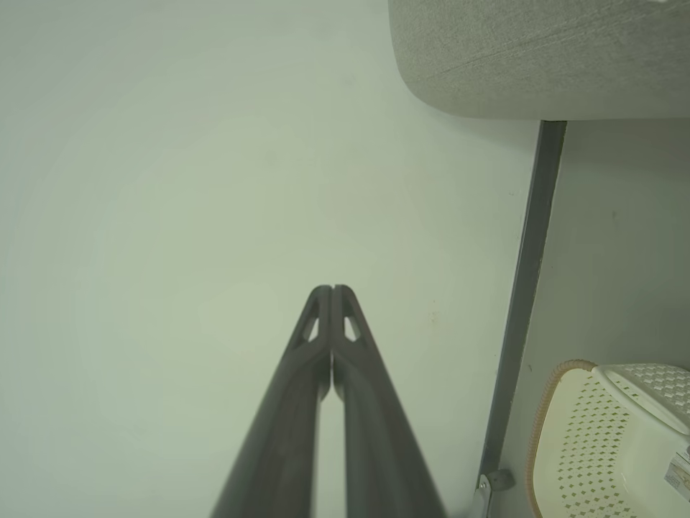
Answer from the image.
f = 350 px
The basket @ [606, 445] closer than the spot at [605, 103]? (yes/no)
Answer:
no
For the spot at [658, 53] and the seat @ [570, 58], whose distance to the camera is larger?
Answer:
seat @ [570, 58]
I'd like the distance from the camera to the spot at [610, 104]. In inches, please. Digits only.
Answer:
9.7
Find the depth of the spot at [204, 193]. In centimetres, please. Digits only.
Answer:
54.4
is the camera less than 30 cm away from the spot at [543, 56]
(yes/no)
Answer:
yes
